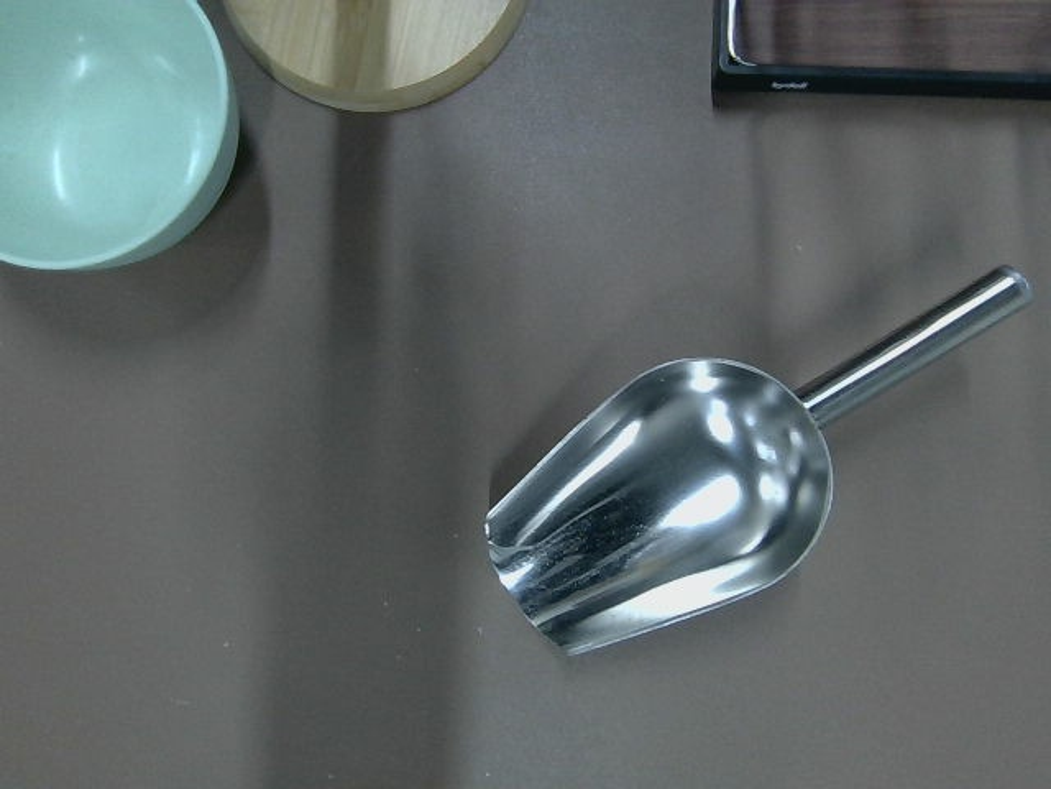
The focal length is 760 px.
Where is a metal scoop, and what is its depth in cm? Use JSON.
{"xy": [683, 497], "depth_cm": 32.2}
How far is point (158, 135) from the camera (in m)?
0.352
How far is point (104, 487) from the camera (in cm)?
34.8
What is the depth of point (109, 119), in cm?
35.1
